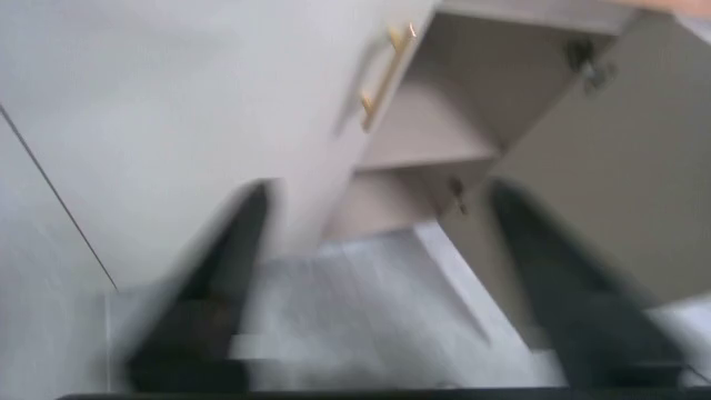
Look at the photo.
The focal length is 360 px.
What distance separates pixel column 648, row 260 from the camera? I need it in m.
0.618 m
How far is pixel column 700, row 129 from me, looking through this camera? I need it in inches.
20.3 in
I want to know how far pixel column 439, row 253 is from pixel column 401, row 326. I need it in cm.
26.7 cm
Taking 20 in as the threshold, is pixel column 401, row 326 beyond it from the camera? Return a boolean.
true
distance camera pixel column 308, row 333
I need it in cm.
84.4 cm
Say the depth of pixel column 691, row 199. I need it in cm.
54.6 cm
